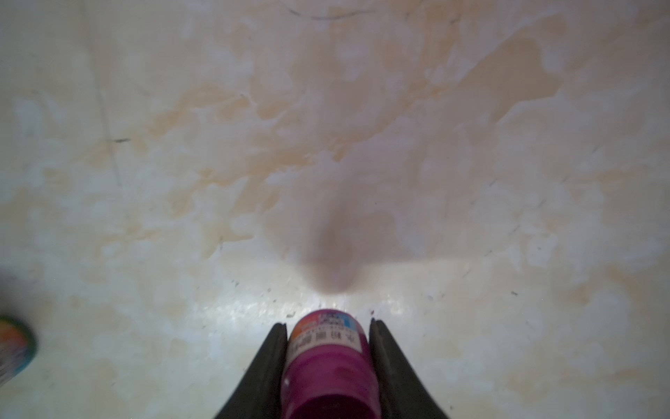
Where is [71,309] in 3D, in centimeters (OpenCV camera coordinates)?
(-13.8, 5.5, 12.7)

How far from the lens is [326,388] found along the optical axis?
0.067m

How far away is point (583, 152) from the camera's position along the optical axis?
0.355ft

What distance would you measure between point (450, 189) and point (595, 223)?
7.4 cm

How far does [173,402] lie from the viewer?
138 millimetres

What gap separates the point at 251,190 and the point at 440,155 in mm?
90

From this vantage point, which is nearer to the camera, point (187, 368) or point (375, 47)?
point (375, 47)

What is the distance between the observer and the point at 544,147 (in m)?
0.108

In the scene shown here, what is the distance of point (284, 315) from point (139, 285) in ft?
0.254

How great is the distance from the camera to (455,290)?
0.122 m

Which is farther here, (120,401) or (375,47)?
(120,401)

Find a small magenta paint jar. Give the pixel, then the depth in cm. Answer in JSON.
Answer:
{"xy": [327, 362], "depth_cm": 7.3}

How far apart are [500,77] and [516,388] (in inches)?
6.16

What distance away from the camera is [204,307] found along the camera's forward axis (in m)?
0.125

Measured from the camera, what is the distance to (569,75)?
102mm

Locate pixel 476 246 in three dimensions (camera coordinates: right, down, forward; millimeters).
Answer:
(75, 21, 117)

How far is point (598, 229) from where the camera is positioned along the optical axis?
115 millimetres
